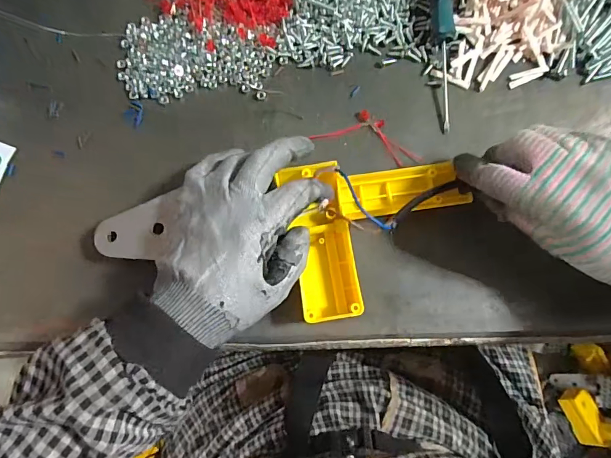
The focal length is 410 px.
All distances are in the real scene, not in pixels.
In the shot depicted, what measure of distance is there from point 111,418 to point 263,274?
4.47 inches

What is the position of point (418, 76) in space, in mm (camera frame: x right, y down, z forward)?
(95, -128, 340)

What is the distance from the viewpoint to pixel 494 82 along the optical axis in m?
0.338

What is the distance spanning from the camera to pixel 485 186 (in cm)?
26.8

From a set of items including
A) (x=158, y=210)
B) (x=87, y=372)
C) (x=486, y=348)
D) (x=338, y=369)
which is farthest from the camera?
(x=486, y=348)

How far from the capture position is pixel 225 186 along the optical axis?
0.263m

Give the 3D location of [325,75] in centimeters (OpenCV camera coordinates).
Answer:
(1.7, -12.9, 34.0)

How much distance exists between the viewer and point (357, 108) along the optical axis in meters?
0.337

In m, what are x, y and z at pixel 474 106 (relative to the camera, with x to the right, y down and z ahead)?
(0.140, -0.102, 0.336)

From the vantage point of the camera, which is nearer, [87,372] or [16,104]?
[87,372]

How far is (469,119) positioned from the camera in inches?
13.18

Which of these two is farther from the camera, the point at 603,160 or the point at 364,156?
the point at 364,156

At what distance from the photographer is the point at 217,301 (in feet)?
0.796

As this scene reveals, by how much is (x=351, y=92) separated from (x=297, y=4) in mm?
86

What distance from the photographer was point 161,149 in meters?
0.334

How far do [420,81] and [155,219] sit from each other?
0.791ft

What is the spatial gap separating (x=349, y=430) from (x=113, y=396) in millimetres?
210

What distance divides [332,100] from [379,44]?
6.4 cm

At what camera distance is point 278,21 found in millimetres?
338

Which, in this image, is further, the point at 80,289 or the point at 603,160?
the point at 80,289

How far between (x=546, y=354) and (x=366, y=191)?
104.3 centimetres

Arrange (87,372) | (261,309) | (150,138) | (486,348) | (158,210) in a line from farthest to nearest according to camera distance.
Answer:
(486,348) → (150,138) → (158,210) → (261,309) → (87,372)

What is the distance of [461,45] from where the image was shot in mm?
339
